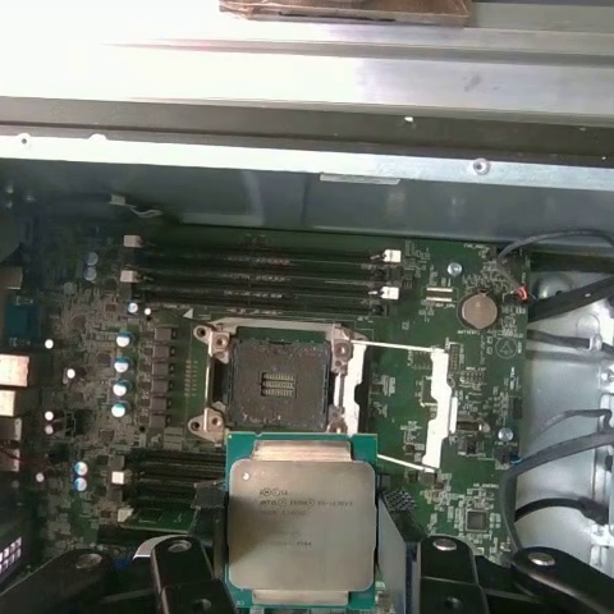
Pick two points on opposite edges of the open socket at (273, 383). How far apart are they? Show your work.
Actual size ~ 8.6 cm
Edge pixels: (207, 379), (354, 388)
Size in pixels = sqrt((354 - 207)**2 + (388 - 379)**2) = 147 px
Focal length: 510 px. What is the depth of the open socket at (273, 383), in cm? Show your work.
Depth = focal length * actual size / size in pixels = 510 * 8.6 / 147 = 29.8 cm
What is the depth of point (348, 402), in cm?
29.0
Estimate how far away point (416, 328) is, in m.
0.299
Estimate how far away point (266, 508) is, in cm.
14.4
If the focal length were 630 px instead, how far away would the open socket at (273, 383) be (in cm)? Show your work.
Depth = focal length * actual size / size in pixels = 630 * 8.6 / 147 = 36.9 cm
